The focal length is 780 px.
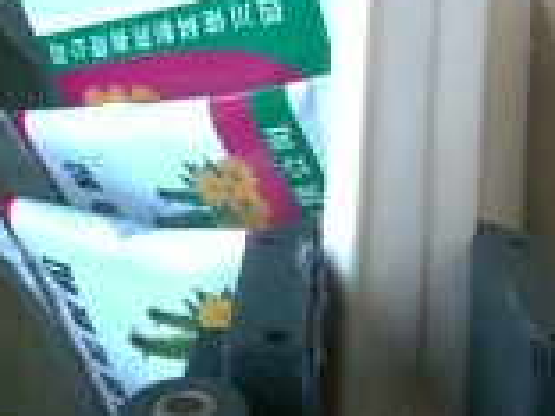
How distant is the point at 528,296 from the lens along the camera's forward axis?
0.269 ft

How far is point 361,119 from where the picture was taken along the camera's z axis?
0.299 ft

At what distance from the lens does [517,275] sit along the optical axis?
0.087 m

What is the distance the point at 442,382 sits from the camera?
9.6cm

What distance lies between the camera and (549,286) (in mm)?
85

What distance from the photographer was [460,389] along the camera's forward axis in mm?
96

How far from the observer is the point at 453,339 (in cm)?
9.6

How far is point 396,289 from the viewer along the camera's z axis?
0.307ft
